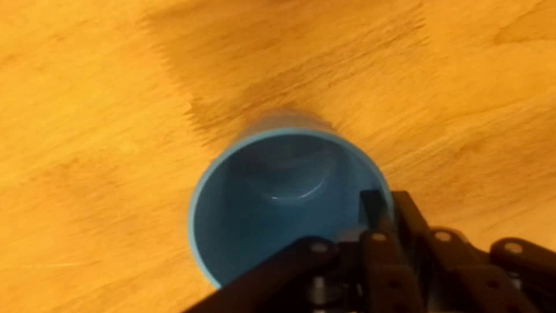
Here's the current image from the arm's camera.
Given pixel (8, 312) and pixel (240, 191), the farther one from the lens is pixel (8, 312).
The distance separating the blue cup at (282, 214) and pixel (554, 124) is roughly 6.8 inches.
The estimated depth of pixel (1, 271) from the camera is 9.7 inches.
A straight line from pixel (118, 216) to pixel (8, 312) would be 3.5 inches long.
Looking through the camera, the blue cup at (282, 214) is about 8.6 inches away.
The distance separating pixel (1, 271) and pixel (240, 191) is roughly 5.7 inches.
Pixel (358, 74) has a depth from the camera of 8.9 inches.
